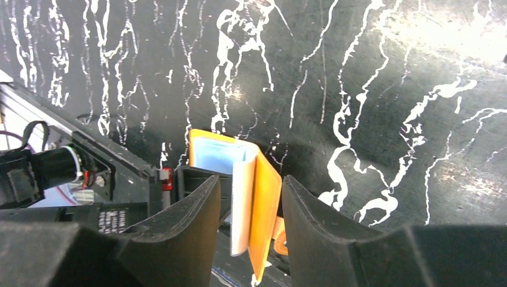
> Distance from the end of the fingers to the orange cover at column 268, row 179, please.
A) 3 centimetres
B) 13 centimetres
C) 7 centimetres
C
